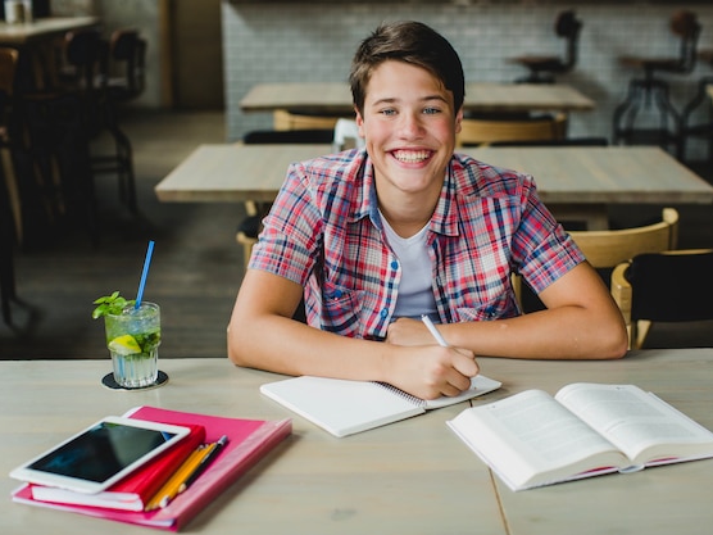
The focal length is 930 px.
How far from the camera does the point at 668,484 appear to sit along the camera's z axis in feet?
3.78

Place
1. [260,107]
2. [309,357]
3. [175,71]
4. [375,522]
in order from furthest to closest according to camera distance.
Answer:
[175,71] > [260,107] > [309,357] > [375,522]

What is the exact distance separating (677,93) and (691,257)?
6017mm

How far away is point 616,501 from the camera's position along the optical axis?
111cm

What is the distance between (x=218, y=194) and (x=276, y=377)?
4.85ft

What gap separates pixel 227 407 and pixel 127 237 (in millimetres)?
4085

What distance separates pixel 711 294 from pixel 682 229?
359 centimetres

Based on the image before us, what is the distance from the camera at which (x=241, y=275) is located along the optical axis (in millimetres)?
4660

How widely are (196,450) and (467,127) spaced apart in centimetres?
300

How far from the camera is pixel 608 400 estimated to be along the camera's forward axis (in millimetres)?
1333

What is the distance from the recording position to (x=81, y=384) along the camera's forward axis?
148 centimetres

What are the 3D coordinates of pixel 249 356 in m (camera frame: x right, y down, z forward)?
(-0.18, 0.15, 1.55)

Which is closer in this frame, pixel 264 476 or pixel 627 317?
pixel 264 476

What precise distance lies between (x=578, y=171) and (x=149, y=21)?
8440 mm

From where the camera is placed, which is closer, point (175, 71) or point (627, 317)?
point (627, 317)

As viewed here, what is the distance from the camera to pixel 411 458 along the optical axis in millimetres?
1220

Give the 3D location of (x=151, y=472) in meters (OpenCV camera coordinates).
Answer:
(-0.24, 0.24, 1.10)

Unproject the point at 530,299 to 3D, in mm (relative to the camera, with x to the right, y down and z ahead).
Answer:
(470, 87, 2492)

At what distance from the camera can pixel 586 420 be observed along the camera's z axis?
1.29m

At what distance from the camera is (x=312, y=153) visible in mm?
3423

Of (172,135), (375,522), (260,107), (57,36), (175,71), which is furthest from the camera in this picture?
(175,71)

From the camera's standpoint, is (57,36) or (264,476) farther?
(57,36)

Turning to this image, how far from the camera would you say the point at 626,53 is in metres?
7.42
